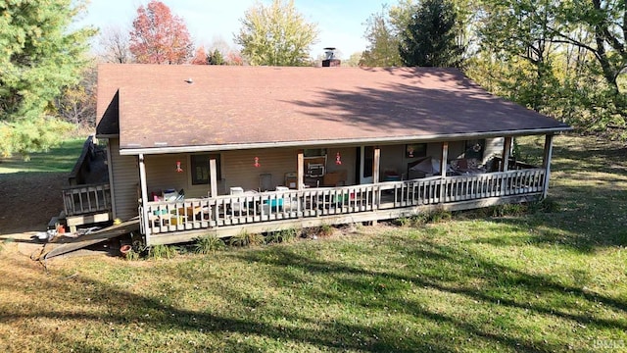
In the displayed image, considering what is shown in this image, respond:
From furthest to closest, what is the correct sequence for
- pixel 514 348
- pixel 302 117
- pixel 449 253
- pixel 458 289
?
pixel 302 117 → pixel 449 253 → pixel 458 289 → pixel 514 348

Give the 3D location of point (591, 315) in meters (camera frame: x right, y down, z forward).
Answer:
(5.43, 2.71, 7.96)

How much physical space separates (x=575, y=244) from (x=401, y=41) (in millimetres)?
29004

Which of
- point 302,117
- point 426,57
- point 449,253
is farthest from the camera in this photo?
point 426,57

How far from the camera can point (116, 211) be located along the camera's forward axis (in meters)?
11.6

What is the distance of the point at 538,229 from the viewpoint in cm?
1201

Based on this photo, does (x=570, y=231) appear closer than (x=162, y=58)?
Yes

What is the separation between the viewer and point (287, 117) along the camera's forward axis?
39.8ft

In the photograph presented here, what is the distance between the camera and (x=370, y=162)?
14094mm

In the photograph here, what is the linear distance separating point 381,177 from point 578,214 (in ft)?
21.4

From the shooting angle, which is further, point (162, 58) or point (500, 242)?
point (162, 58)

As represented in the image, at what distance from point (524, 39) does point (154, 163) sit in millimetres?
21627

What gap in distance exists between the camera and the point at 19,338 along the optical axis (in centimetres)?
671

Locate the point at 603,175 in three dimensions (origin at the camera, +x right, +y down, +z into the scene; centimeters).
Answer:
(1402, -7, 1964)

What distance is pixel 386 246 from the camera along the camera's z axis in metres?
10.8

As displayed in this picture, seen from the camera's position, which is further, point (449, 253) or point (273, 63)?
point (273, 63)

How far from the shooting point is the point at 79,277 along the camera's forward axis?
885 cm

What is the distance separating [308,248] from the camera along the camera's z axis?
1054 cm

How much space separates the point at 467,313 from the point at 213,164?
21.8ft

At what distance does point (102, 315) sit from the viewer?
7.43 metres

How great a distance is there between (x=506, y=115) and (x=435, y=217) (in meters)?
4.94

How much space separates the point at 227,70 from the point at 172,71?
2.02 metres

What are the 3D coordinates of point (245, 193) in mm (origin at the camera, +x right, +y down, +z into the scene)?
(-1870, 471, 11180)
